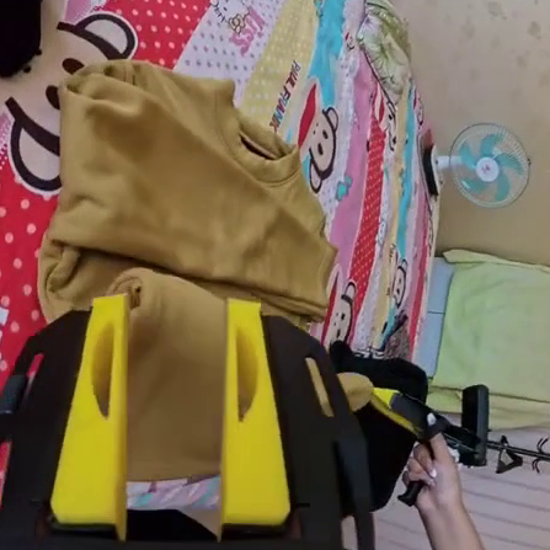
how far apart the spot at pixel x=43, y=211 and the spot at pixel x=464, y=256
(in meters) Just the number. 2.696
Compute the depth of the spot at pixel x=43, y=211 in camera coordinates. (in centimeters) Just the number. 24.2
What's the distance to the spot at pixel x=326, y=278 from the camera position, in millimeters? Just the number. 638
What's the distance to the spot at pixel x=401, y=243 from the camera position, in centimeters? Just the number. 116.3
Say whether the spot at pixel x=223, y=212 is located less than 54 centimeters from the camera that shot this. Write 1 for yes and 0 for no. 1
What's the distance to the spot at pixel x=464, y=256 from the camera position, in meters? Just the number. 2.420
